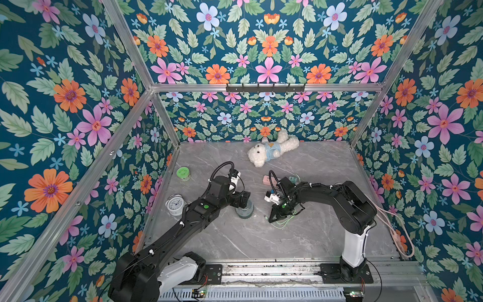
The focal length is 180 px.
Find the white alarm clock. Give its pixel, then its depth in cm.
(175, 203), 92.3 cm
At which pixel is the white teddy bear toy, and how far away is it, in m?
(258, 153), 1.060 m
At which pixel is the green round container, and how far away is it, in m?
(183, 173), 1.019 m
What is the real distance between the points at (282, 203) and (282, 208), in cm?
2.4
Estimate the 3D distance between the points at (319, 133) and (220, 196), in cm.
85.1
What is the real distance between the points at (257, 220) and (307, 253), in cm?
26.2
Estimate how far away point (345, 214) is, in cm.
51.2
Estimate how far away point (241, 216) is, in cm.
86.4
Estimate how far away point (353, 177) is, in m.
1.06
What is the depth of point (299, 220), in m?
0.90
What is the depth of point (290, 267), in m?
0.77
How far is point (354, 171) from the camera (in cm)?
109.5
